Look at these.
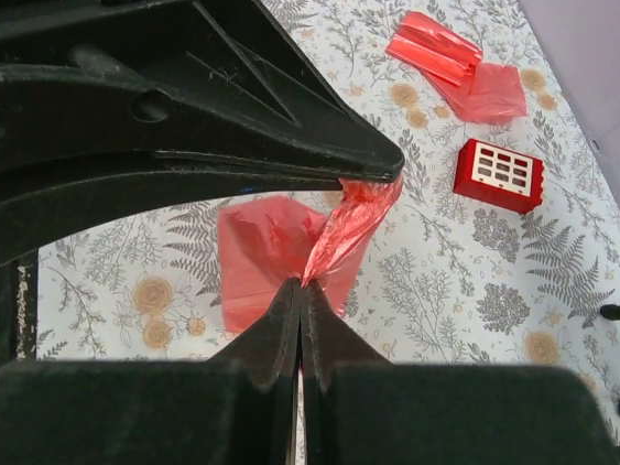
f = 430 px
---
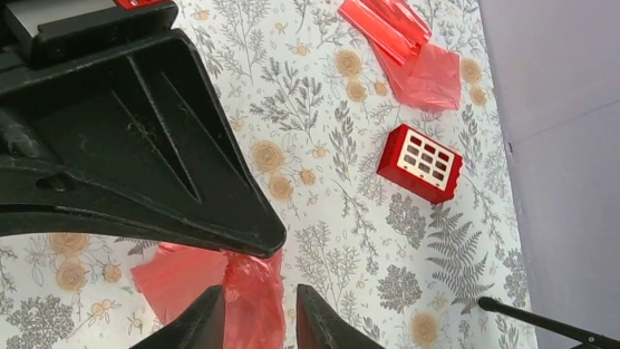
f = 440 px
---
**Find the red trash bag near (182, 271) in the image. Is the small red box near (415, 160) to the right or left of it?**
right

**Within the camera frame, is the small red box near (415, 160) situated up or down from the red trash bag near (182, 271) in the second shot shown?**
up

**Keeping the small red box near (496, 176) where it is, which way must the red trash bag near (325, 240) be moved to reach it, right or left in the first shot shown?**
right

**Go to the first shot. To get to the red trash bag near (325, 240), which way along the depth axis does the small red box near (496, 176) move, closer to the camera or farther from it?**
closer

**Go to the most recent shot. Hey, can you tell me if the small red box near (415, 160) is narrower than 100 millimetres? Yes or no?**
yes

